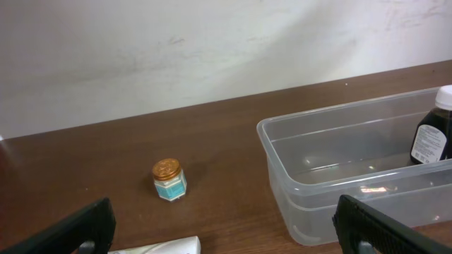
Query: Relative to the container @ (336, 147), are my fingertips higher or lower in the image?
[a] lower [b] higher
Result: a
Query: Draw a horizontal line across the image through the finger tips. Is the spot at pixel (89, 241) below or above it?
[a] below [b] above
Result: a
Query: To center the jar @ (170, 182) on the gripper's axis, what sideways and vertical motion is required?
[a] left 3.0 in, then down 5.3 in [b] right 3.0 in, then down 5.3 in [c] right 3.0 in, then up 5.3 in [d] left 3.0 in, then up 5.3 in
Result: a
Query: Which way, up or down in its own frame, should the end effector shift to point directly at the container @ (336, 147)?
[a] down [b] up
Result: a
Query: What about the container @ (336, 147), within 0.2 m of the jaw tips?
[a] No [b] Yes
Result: a
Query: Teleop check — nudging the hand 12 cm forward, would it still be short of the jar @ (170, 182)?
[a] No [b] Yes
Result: b
